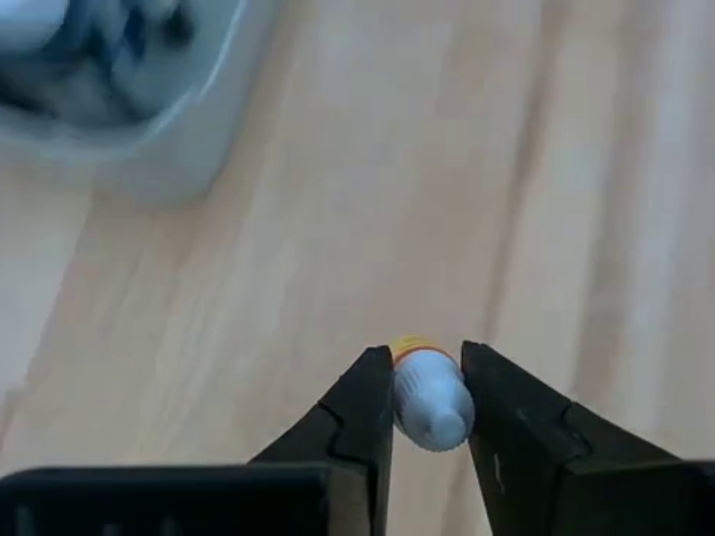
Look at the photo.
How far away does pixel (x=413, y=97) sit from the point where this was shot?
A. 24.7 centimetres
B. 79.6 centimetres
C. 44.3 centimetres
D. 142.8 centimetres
A
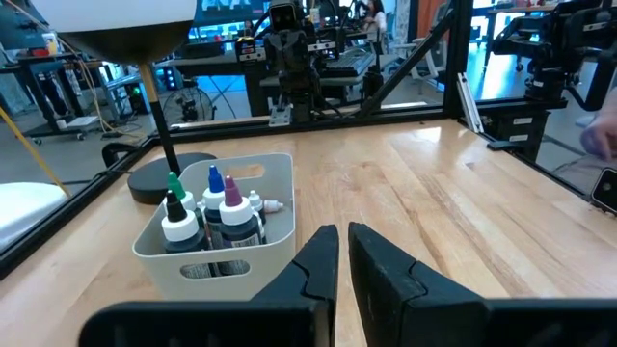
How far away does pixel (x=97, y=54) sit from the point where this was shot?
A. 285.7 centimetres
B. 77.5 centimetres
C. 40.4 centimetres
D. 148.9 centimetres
C
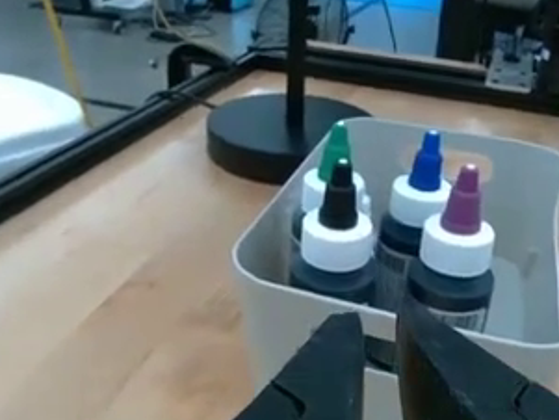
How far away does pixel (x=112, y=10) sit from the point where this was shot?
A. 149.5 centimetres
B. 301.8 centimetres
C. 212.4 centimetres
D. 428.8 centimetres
D
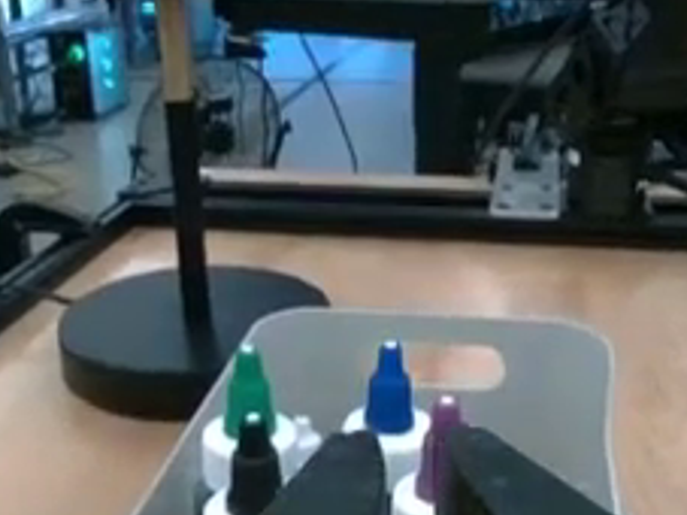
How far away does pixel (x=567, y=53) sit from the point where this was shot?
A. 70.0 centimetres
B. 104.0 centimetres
A
